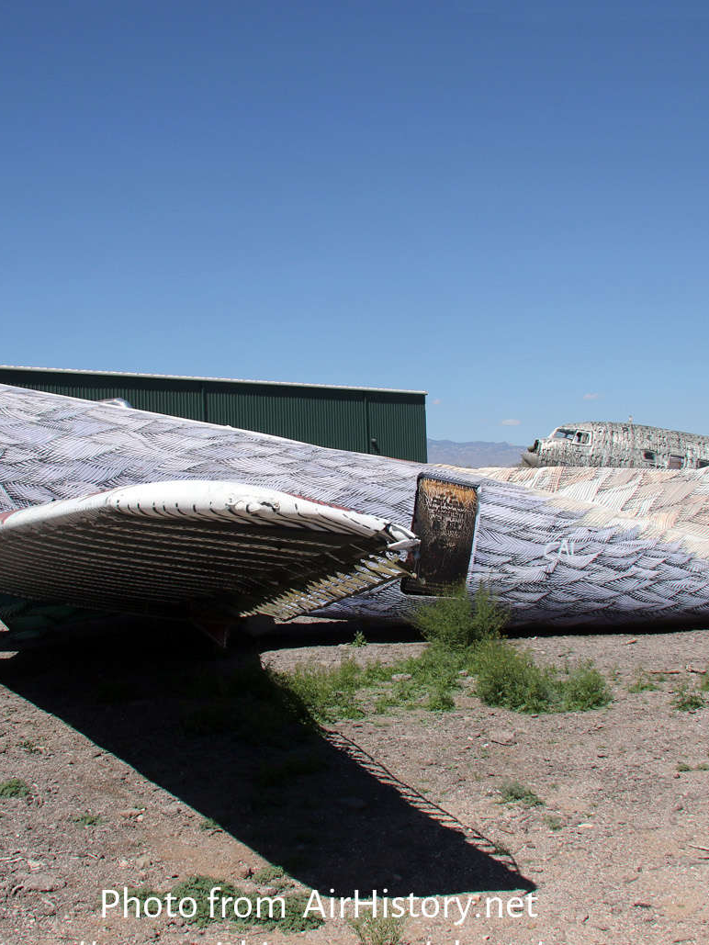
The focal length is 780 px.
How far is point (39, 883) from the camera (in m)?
3.709
